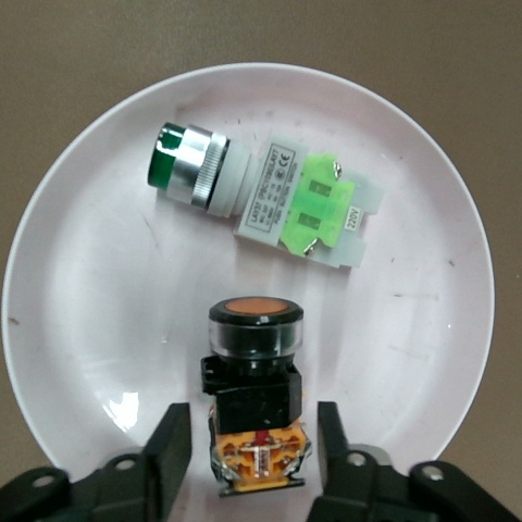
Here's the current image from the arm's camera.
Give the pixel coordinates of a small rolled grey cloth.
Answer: Can't see any small rolled grey cloth
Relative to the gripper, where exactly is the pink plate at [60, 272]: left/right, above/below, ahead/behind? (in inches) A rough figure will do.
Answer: 3 left, 2 up, 0 back
